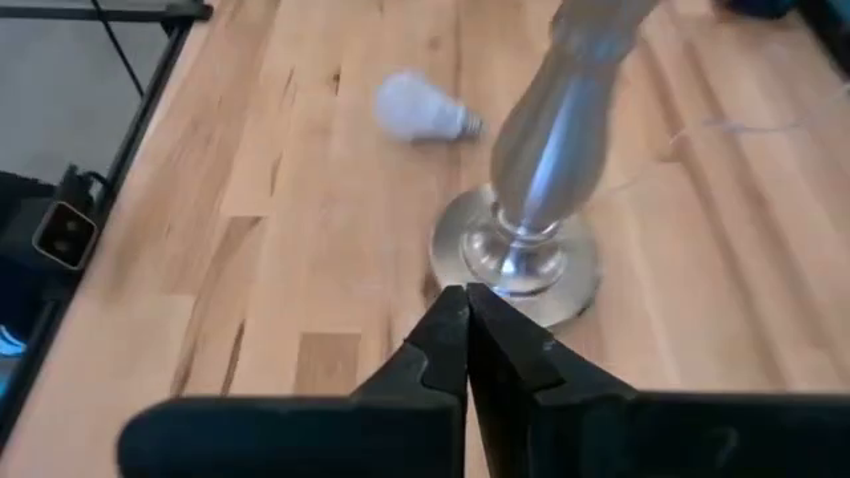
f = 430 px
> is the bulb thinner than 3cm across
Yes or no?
no
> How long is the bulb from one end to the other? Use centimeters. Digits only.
8.6
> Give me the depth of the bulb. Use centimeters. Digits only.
40.0
